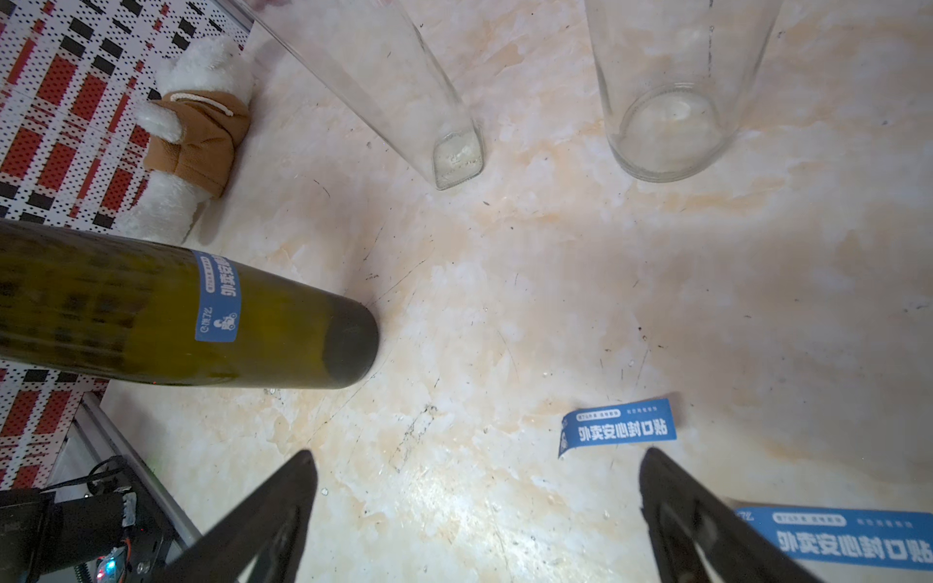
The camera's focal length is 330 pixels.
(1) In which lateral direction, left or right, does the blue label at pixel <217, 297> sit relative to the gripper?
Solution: Left, no doubt.
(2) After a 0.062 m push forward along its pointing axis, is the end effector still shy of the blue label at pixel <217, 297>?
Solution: Yes
